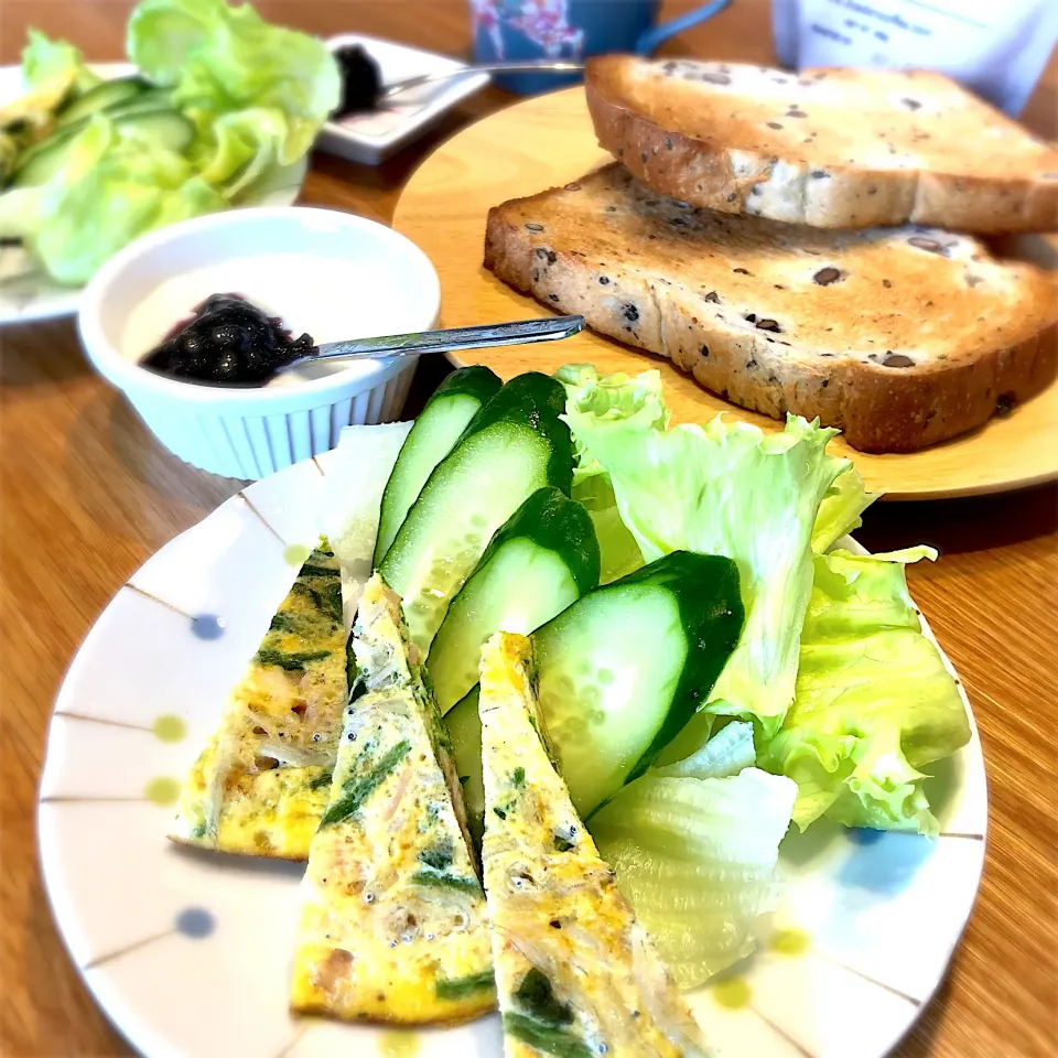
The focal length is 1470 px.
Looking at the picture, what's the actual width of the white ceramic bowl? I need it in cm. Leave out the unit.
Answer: 9.0
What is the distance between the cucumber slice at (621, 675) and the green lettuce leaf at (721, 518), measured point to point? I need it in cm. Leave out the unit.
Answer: 4.2
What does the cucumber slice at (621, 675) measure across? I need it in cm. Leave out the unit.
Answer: 3.1
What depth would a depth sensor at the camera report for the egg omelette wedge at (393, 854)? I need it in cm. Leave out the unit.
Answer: 25.7
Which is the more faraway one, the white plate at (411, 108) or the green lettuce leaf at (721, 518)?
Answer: white plate
